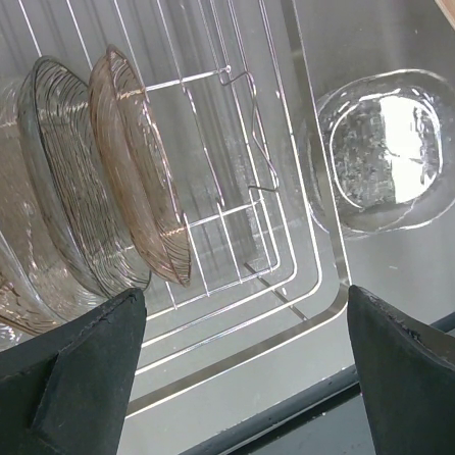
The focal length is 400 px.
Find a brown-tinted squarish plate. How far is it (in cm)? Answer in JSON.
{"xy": [133, 157], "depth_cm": 18.8}
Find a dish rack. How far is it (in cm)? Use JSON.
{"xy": [229, 89], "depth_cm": 34.1}
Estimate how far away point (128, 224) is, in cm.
20.2
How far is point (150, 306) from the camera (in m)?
0.352
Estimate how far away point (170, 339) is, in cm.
36.5
